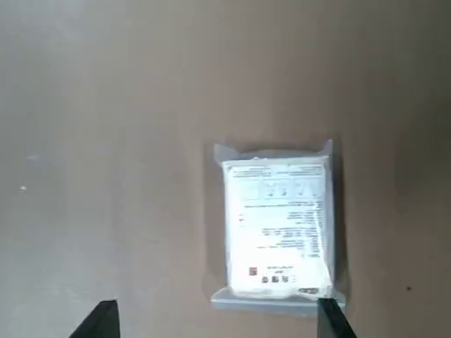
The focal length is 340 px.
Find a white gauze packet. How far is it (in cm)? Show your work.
Pixel: (279, 190)
Opposite edges: (273, 151), (279, 298)
Size in the image = √((279 − 273)² + (298 − 151)²) = 147 px
True size ≈ 10.3 cm
Depth = focal length × true size / size in the image = 340 × 10.3 / 147 = 23.8 cm
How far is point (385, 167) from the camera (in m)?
0.244
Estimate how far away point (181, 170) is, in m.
0.253
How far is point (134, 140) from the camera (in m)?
0.254
